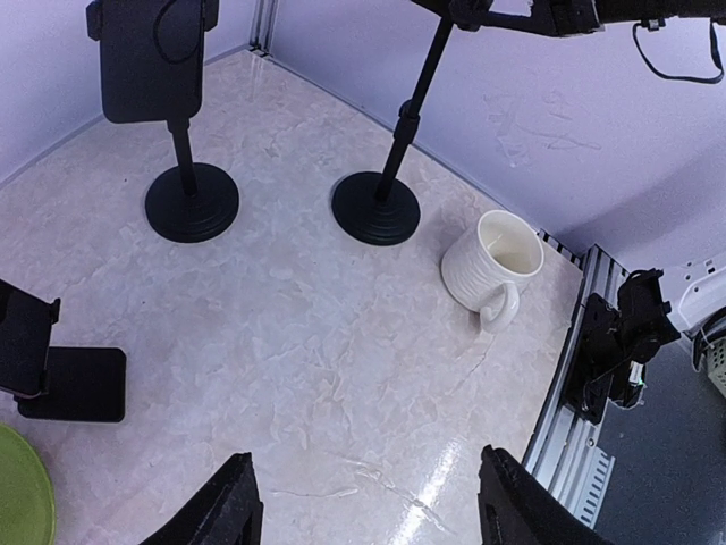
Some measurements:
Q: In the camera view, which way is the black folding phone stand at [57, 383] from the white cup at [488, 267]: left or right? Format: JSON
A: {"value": "left"}
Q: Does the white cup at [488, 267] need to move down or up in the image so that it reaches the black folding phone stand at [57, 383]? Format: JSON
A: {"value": "down"}
